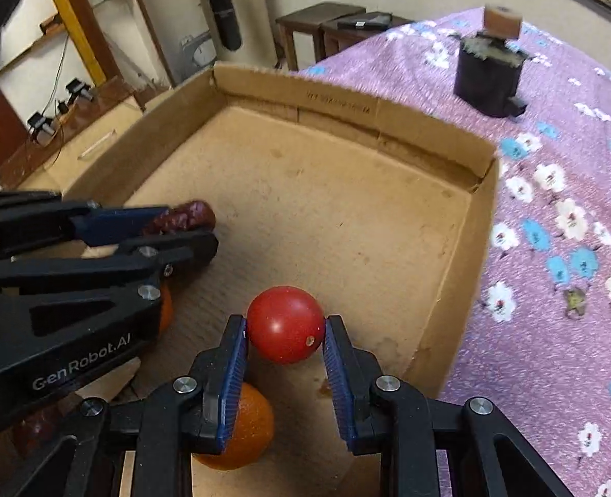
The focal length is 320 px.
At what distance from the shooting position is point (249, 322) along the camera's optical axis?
115 mm

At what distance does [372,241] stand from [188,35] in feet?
6.650

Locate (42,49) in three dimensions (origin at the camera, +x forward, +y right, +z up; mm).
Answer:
(987, -1375, 1064)

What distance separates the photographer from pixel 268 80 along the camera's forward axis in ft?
0.623

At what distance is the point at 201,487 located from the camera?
101 mm

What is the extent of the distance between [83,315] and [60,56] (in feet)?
6.377

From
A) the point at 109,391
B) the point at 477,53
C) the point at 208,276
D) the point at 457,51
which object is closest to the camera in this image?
the point at 109,391

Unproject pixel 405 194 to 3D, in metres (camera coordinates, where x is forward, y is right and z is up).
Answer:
(0.173, 0.057, 0.030)

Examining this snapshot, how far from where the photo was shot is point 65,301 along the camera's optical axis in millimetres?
62

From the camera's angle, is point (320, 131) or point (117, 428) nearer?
point (117, 428)

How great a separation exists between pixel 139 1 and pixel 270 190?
178.3 cm

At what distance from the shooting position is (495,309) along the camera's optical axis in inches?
5.42

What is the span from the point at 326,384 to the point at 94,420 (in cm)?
9.3

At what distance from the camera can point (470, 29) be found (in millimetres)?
318

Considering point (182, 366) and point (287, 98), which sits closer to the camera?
point (182, 366)

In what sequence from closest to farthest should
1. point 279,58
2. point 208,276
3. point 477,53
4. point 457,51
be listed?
1. point 208,276
2. point 477,53
3. point 457,51
4. point 279,58

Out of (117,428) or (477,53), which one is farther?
(477,53)

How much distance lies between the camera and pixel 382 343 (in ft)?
0.438

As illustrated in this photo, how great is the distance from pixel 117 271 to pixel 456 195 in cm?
17.5

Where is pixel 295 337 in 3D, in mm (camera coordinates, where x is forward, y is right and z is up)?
(107, -3, -31)

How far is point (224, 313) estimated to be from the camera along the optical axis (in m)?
0.143

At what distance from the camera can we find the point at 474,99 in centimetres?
21.3

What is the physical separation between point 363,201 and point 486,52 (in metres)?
0.165
